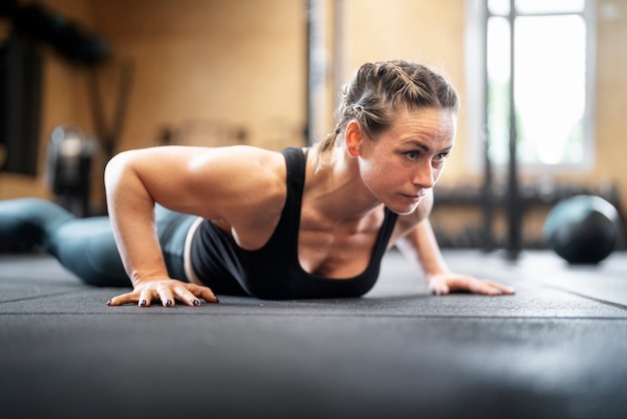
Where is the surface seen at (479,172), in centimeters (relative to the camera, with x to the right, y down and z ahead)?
(178, -39, 706)

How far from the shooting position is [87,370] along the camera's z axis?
88cm

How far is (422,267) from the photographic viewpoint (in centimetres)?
194

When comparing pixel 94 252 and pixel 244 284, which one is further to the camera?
pixel 94 252

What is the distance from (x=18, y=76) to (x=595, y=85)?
561 centimetres

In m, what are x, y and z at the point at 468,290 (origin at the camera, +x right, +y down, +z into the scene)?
(0.41, 0.21, 1.75)

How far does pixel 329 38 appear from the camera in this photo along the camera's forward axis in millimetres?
7285

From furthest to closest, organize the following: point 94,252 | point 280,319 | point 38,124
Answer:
point 38,124 → point 94,252 → point 280,319

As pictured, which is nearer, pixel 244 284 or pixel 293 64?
pixel 244 284

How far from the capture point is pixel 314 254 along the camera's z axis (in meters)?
1.62

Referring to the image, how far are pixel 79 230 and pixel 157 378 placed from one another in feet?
4.65

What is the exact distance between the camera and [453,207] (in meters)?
6.88

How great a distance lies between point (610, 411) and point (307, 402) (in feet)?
1.39

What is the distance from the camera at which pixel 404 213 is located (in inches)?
56.8

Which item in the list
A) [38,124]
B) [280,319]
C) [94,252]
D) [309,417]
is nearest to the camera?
[309,417]

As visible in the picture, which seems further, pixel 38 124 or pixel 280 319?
pixel 38 124

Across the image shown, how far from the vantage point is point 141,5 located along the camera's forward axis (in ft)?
24.7

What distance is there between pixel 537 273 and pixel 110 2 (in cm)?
644

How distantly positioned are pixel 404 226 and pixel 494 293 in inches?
11.5

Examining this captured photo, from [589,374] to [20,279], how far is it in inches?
77.5

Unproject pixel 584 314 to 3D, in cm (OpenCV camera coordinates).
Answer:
(49, 19, 118)

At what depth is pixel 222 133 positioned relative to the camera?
736 cm

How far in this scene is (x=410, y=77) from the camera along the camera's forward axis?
139 cm
